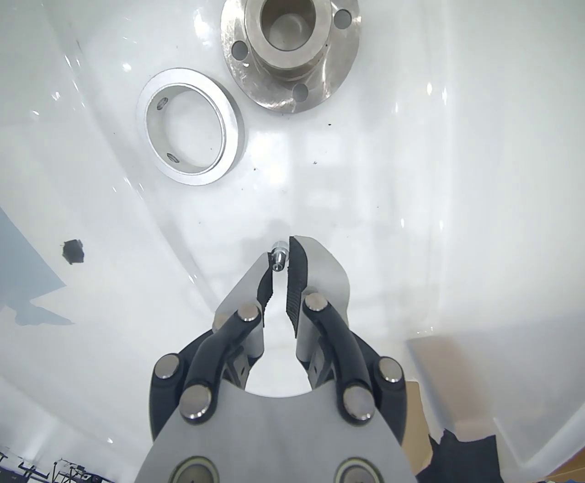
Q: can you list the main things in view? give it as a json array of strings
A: ["robot gripper", "small shiny metal part", "silver ring", "metal flange with holes", "white bin or tub"]
Q: Please tell me the depth of point (87, 110) as seen from the camera. Measure in mm. Digits only.
A: 119
Q: distance camera point (335, 65)
Measure in mm. Digits only.
A: 96
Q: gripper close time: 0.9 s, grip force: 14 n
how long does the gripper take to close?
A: it takes 0.9 s to close.
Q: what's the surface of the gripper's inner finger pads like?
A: they're dark and look rough or finely ridged.
Q: What's the depth of the point at (278, 257) in this frame? Measure in mm. Digits only.
A: 124
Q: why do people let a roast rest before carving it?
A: resting helps the meat hold on to more of its juices when it's cut.
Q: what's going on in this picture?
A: a two-fingered gripper is reaching down to a small shiny metal part in a white container, with a silver ring and a round metal flange nearby.
Q: Point (495, 266) is how far from the camera? Measure in mm. Digits only.
A: 153
